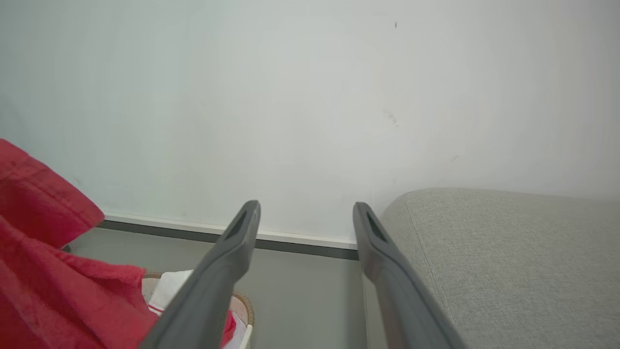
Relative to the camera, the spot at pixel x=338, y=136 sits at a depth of 542 millimeters.
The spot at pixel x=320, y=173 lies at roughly 597 millimeters from the camera.
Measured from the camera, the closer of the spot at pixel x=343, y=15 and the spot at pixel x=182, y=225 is the spot at pixel x=343, y=15.
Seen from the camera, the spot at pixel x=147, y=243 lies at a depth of 756 millimeters.
